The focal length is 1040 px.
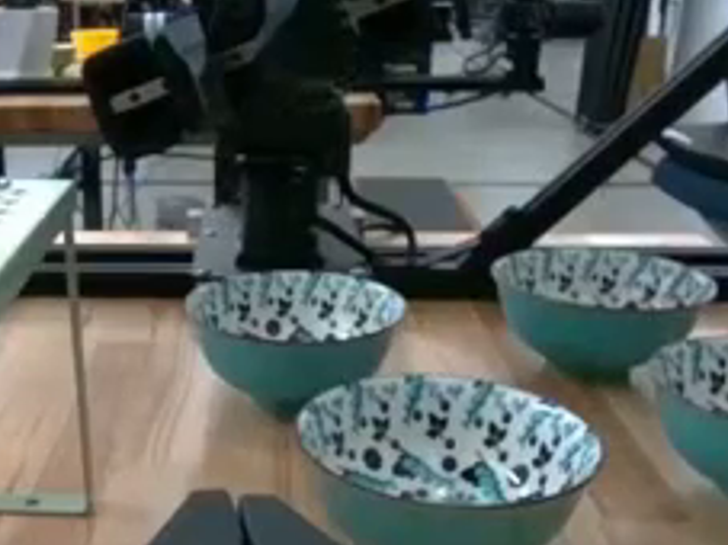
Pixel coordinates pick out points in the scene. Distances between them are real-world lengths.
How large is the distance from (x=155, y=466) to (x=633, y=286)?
1.045 ft

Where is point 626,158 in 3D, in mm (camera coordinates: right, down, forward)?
(187, -82, 828)

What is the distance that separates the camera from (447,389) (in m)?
0.478

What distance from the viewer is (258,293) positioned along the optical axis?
636mm

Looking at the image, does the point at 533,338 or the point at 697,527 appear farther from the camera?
the point at 533,338

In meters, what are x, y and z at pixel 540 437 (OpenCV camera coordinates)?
(0.071, 0.069, 0.451)

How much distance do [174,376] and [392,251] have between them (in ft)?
0.850

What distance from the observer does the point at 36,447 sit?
20.54 inches

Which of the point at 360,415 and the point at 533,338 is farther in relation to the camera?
the point at 533,338

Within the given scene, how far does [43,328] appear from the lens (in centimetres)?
69.1

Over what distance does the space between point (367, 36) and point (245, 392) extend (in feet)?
0.668

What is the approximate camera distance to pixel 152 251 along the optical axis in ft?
2.695

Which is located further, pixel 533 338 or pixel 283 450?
pixel 533 338

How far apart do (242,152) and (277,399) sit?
0.226 m

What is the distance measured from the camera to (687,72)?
32.24 inches

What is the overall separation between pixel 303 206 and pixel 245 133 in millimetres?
70

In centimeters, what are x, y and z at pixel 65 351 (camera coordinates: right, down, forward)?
(-19.3, 5.0, 65.2)

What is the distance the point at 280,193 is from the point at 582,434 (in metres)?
0.364

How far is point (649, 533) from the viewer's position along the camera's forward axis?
484 mm

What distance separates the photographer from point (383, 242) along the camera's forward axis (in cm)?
85.1

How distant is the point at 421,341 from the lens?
2.328ft
